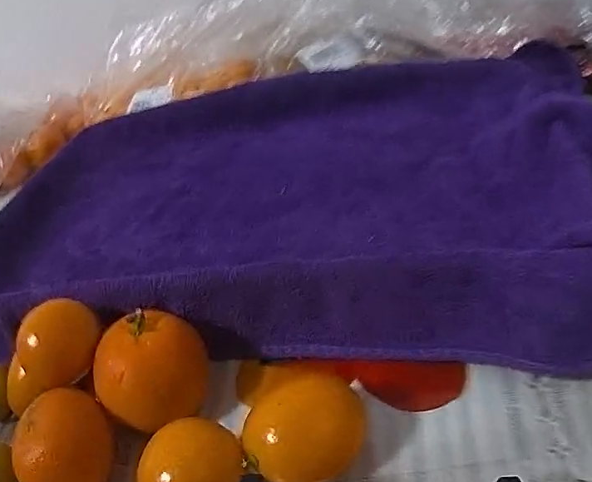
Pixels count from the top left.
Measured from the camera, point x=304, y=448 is 5 inches away.
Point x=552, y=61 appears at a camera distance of 11 inches.
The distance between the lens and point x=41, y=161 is 18 inches.
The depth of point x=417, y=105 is 12 inches.
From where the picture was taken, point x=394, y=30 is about 14 inches away.
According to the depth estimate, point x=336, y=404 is 5 inches from the camera.
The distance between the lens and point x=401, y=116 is 12 inches.
